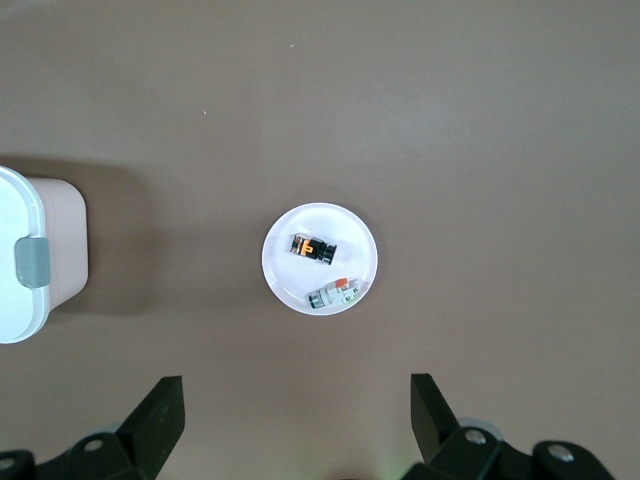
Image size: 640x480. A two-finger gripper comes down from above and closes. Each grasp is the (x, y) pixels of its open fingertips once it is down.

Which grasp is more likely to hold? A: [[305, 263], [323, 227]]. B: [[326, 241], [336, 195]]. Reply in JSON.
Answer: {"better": "A", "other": "finger_hits_object"}

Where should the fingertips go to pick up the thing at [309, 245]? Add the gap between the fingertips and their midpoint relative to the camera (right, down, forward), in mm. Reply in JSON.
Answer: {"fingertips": [[309, 260], [319, 231]], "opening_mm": 50, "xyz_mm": [-13, 7, 622]}

